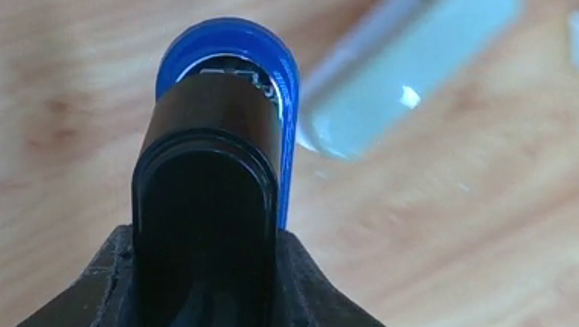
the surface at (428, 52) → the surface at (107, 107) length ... 0.132m
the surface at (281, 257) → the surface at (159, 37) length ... 0.172m
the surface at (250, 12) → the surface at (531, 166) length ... 0.176m
